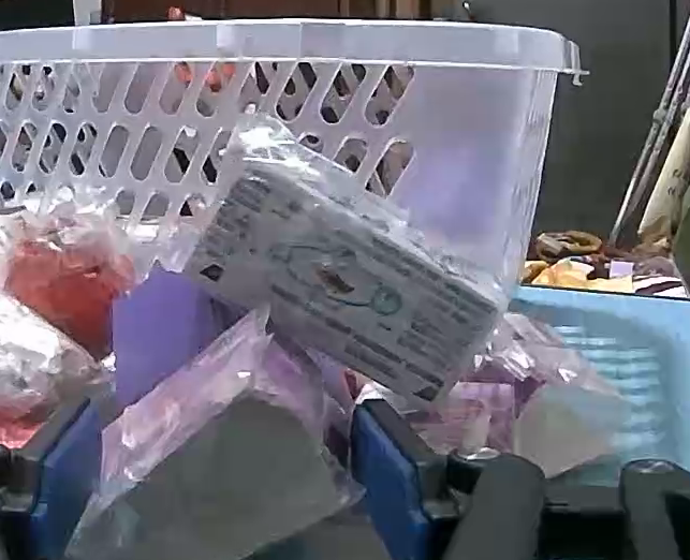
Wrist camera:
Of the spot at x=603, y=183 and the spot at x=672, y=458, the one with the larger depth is the spot at x=603, y=183.
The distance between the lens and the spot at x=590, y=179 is 267 cm.
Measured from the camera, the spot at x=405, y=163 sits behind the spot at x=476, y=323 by 14 cm.
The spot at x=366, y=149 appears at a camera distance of 27 cm.
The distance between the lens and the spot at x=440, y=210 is 28 cm.
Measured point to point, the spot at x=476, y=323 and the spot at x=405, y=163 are 14 cm apart.
